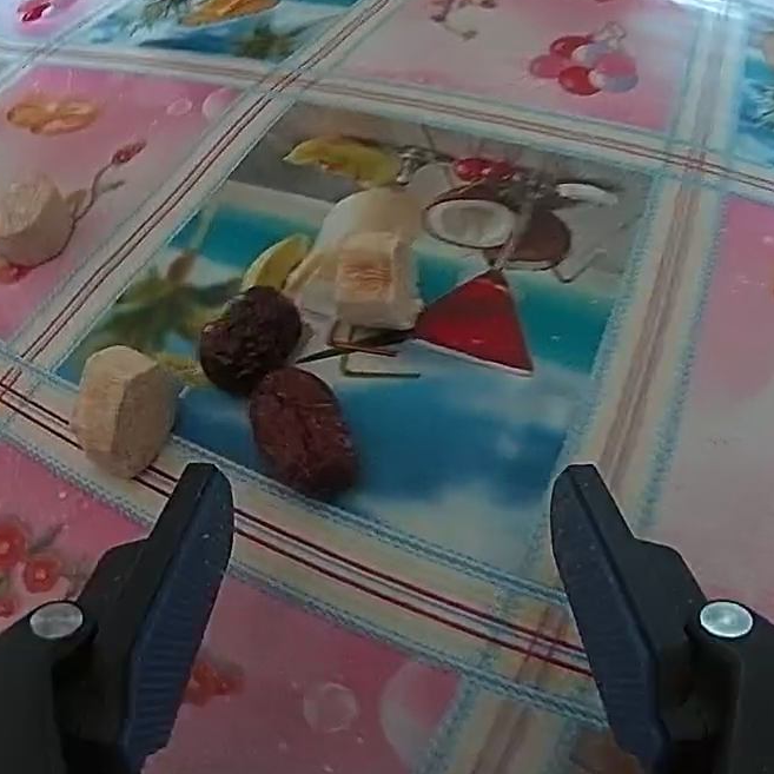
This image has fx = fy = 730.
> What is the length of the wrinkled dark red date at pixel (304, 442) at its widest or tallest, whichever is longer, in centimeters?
Roughly 2.8 cm
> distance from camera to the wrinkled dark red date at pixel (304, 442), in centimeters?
Roughly 14.0 cm
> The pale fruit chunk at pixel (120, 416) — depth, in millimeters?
Roughly 136 mm
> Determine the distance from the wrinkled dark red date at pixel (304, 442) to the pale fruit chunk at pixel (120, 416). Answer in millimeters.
Roughly 37 mm
